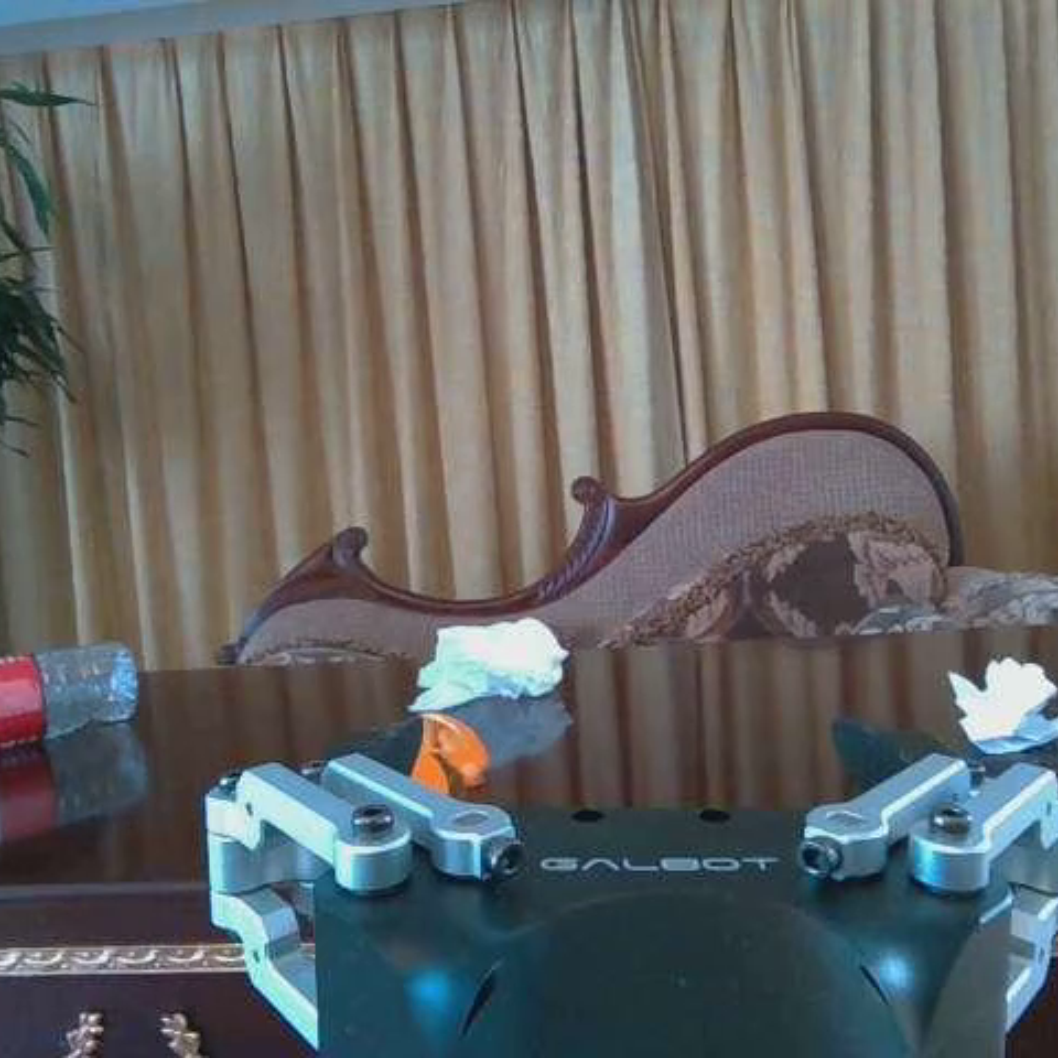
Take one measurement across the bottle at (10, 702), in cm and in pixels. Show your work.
True size ≈ 5.7 cm
Edges: (2, 659), (19, 743)
Size in pixels = √((19 - 2)² + (743 - 659)²) = 86 px
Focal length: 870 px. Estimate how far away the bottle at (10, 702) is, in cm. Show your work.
Distance from the camera = focal length × true size / size in pixels = 870 × 5.7 / 86 = 57.7 cm
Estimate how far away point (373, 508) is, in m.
2.530
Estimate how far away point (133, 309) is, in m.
2.554
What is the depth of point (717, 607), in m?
1.666
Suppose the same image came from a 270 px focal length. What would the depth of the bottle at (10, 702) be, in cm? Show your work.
Distance from the camera = focal length × true size / size in pixels = 270 × 5.7 / 86 = 17.9 cm
